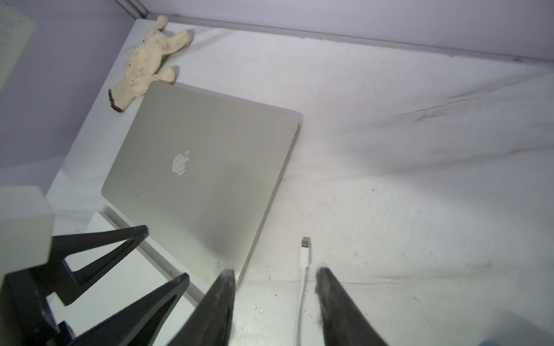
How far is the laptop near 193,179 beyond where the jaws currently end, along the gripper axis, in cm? Moving straight along its axis, the tool tip reaches the level of the laptop near 193,179 after 17.7 centimeters.
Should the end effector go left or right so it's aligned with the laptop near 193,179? With respect to the fingers, the laptop near 193,179 is located on the left.
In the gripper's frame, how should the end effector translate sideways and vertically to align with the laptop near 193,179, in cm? To center the laptop near 193,179 on the tool axis, the gripper moves 11.6 centimeters to the left and 4.6 centimeters down.
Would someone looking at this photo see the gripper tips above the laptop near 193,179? No.
